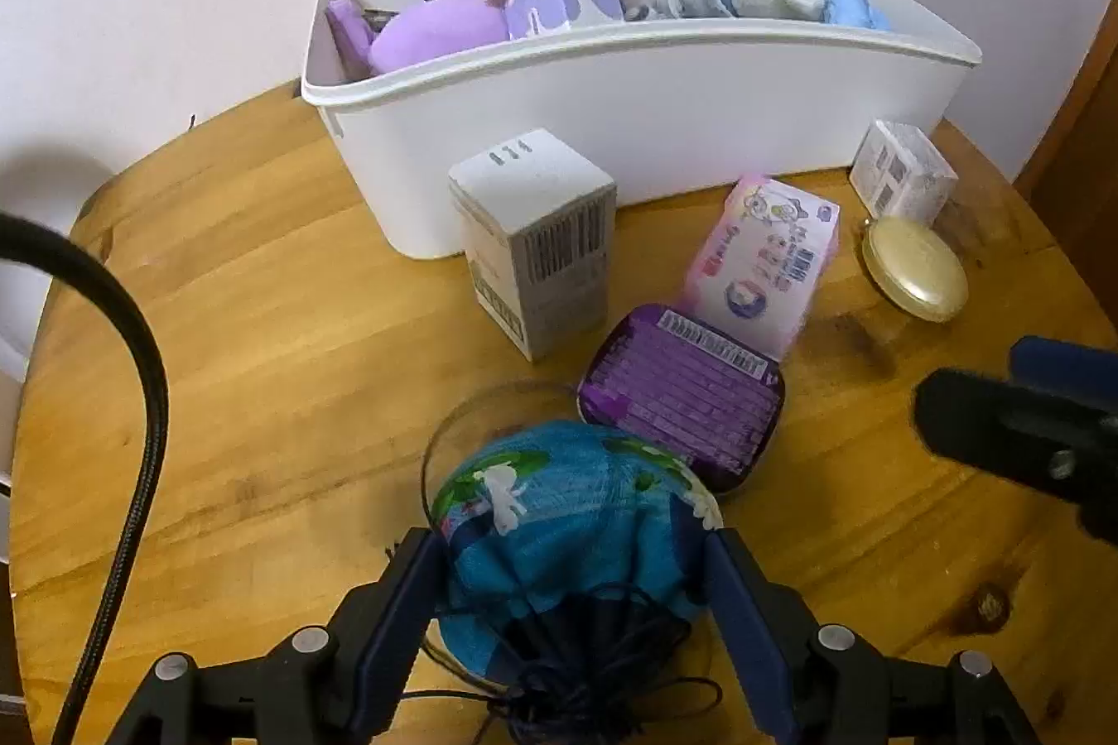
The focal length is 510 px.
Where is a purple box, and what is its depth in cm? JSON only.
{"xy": [665, 379], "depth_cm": 13.9}
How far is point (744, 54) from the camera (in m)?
0.137
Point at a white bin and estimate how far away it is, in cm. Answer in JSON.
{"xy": [674, 106], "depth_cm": 15.3}
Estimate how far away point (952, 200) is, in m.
0.200
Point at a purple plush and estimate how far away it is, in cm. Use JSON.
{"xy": [352, 35], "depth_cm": 16.1}
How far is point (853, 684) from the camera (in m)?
0.061
